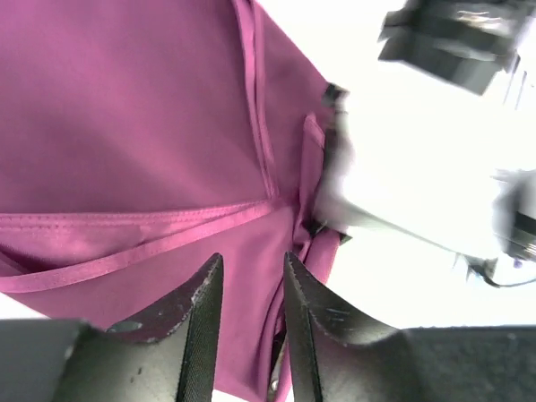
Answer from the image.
Operator: Q: lateral offset of the napkin seen at x=125, y=115 from the end effector's fingertips. Reply in plain English.
Robot: Approximately 2.9 in to the left.
Operator: What's the approach-axis offset to the napkin seen at x=125, y=115 from the fingertips? Reply in plain English.
Robot: About 3.8 in along the axis.
